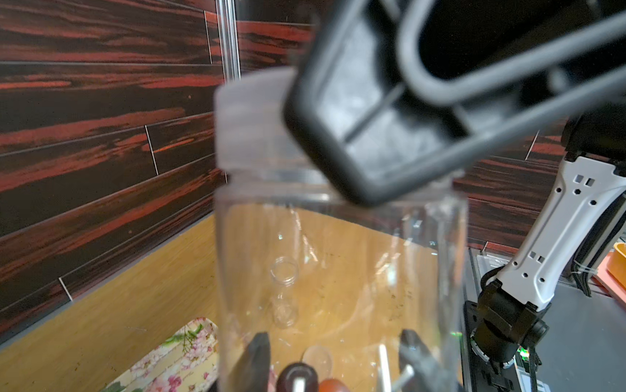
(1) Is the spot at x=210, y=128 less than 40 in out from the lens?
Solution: Yes
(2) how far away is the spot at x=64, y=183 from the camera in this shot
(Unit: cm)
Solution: Its depth is about 46.2 cm.
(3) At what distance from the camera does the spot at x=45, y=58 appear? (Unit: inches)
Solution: Close to 16.3 in.
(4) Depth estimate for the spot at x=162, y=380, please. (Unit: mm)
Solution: Roughly 368 mm from the viewpoint.
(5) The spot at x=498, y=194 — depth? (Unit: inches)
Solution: Its depth is about 23.2 in.
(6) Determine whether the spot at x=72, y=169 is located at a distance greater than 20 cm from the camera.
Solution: Yes
